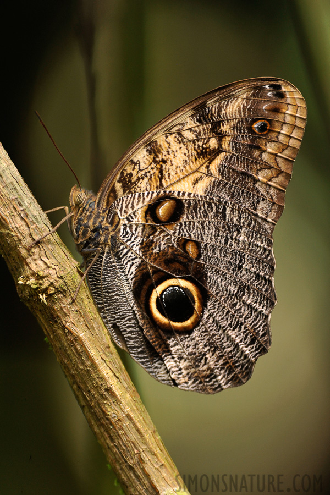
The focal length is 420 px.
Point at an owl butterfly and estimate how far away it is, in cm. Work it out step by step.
Pixel: (195, 234)
Opposite edges: (155, 377), (239, 82)
Size in pixels = √((239 − 155)² + (377 − 82)²) = 307 px
True size ≈ 8.1 cm
Distance = focal length × true size / size in pixels = 420 × 8.1 / 307 = 11.1 cm
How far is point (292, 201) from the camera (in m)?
0.152
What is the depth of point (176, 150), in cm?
10.9
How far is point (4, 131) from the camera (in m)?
0.122
